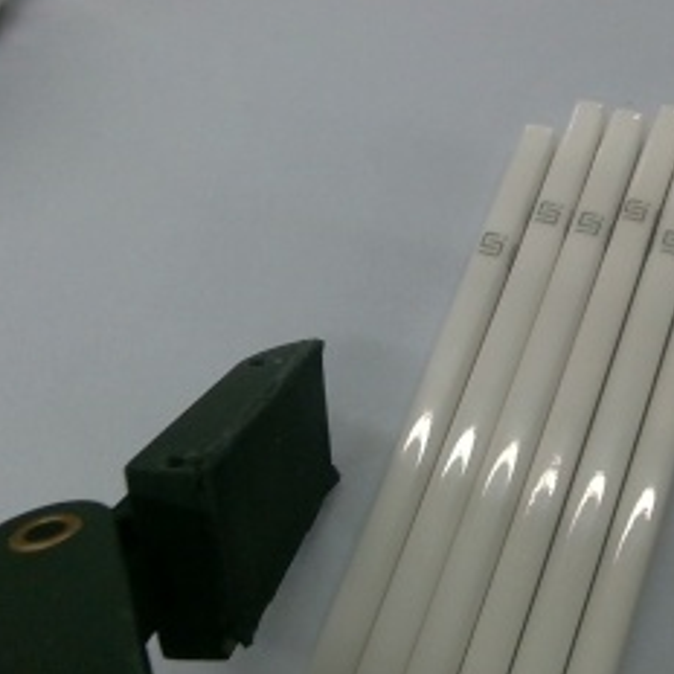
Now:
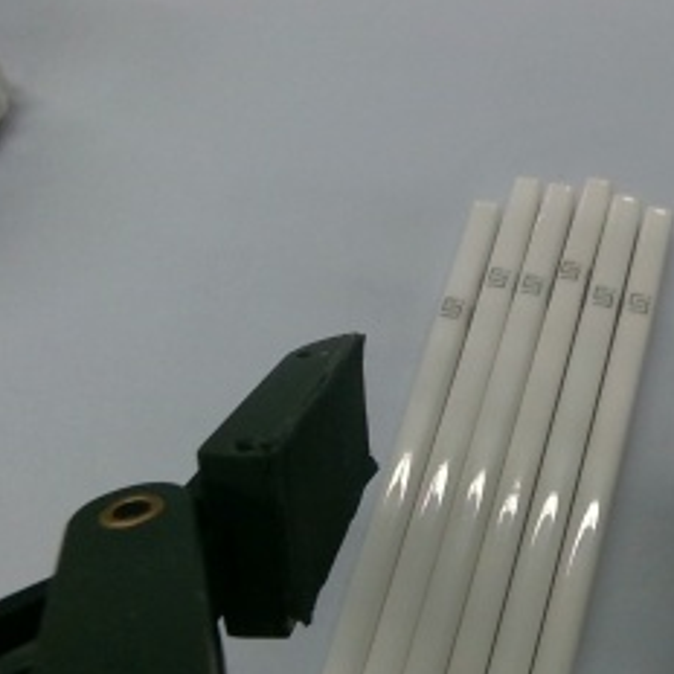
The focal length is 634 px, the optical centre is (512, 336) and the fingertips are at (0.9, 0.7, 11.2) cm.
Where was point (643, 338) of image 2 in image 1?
out of view
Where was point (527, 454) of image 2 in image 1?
[571, 422]
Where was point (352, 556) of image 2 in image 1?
[356, 526]
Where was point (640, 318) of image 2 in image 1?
out of view
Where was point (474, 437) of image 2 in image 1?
[509, 398]
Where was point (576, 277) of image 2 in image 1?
[642, 218]
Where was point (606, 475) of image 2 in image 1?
[666, 453]
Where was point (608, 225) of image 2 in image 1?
out of view
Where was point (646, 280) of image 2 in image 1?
out of view
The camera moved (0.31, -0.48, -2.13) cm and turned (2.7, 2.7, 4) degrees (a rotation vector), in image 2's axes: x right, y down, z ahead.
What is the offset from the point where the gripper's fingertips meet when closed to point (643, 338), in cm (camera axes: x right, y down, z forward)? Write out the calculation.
Match in image 1: out of view, so can't triangulate
Estimated depth ≈ 13.4 cm
Right of the camera = (x − centre x) × depth / focal length = (643 − 512) × 13.4 / 634 = 2.8 cm
Down from the camera = (y − centre y) × depth / focal length = (338 − 336) × 13.4 / 634 = 0.0 cm
From the fingertips = (right, down, depth) − fingertips = (2.8, 0.0, 13.4) − (0.9, 0.7, 11.2) = (1.9, -0.7, 2.2) cm
Would closing now pinch that exact spot? no
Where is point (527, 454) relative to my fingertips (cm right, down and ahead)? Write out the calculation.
Match in image 1: (571, 422)
Lens distortion: small
Corrected for the turn = (571, 422) rotated by (-2.7, -2.7, -4) degrees = (548, 449)
Shift in x = 548 − 527 = 21 px
Pixels from centre = 548 − 512 = 36 px
Depth = (focal length × move right − pixels from centre × move ahead) / shift = (634 × 0.31 − 36 × (-2.13)) / 21 = (196.54 − (-76.68)) / 21 = 273.22 / 21 = 13.0 cm
Right of the camera = (x − centre x) × depth / focal length = (527 − 512) × 13.0 / 634 = 0.3 cm
Down from the camera = (y − centre y) × depth / focal length = (454 − 336) × 13.0 / 634 = 2.4 cm
From the fingertips = (right, down, depth) − fingertips = (0.3, 2.4, 13.0) − (0.9, 0.7, 11.2) = (-0.6, 1.7, 1.8) cm
Would closing now pinch that exact spot? no
